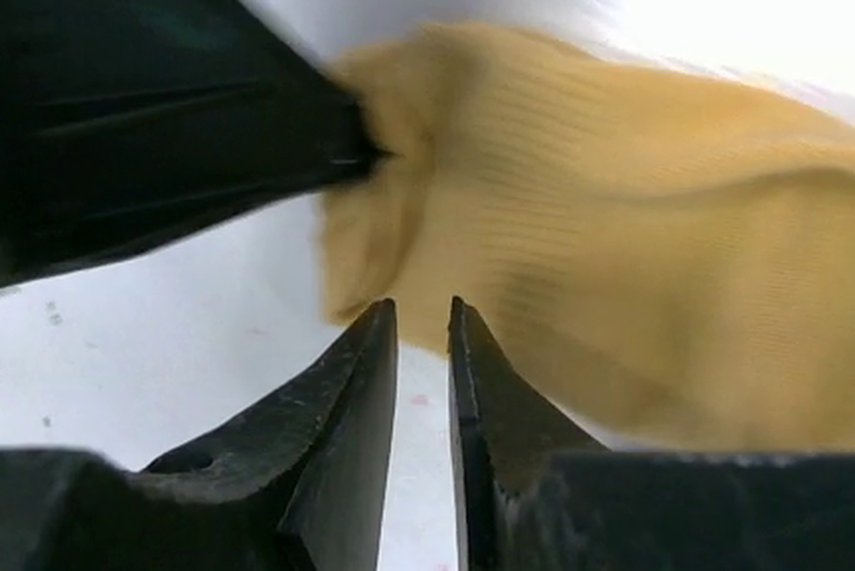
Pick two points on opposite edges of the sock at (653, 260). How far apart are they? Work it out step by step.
Actual size: about 7.4 cm
Edges: (611, 429), (701, 76)
Apparent size = sqrt((701 - 611)^2 + (429 - 76)^2) = 364 px
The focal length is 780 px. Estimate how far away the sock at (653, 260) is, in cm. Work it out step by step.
Distance = focal length * actual size / apparent size = 780 * 7.4 / 364 = 15.9 cm
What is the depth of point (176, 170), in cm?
14.1
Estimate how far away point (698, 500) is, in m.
0.033
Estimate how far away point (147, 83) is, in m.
0.132
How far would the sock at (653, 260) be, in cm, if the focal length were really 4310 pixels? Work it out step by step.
Distance = focal length * actual size / apparent size = 4310 * 7.4 / 364 = 87.6 cm
